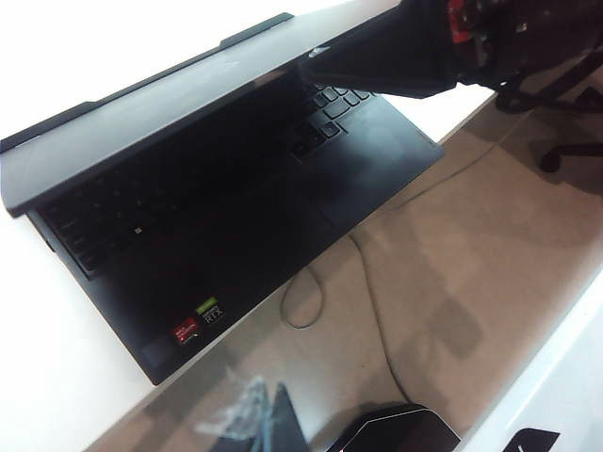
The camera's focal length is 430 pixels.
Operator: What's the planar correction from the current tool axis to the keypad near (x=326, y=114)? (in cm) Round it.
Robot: right: 2 centimeters / down: 4 centimeters
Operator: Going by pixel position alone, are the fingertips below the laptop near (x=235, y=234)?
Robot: yes
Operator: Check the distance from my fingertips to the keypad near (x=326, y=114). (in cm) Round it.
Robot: 40 centimeters
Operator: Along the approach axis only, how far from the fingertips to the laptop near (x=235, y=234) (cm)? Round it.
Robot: 26 centimeters
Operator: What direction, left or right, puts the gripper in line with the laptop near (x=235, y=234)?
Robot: left
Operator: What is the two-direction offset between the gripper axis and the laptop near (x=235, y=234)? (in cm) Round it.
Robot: left: 6 centimeters / down: 11 centimeters
